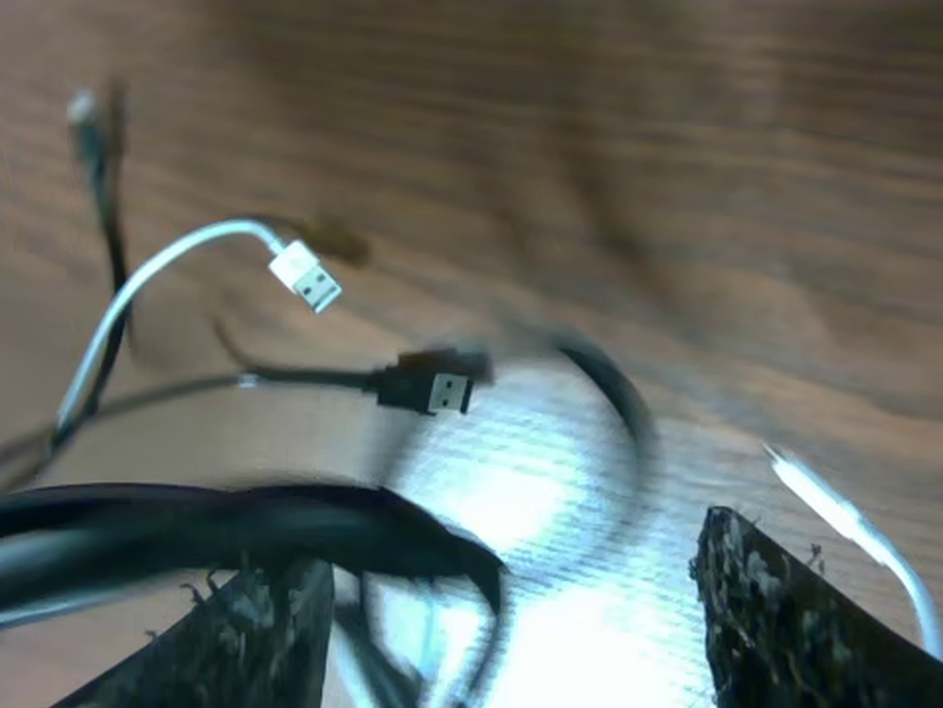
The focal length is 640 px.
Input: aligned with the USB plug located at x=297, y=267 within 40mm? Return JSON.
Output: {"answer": false}
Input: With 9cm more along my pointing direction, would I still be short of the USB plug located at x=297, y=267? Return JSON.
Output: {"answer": true}
